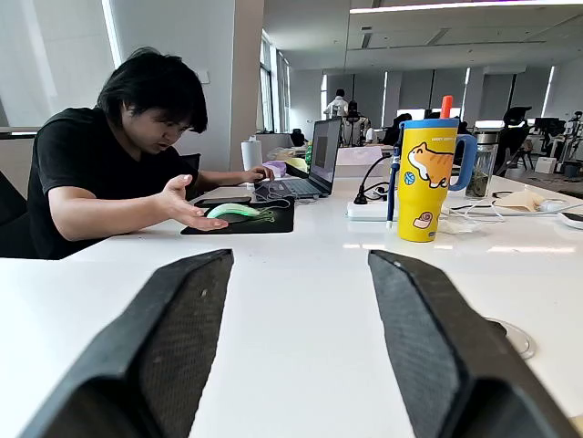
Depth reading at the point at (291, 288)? about 35.5 centimeters
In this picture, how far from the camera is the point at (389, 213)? about 54.0 centimeters
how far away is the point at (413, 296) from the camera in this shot about 6.6 centimeters
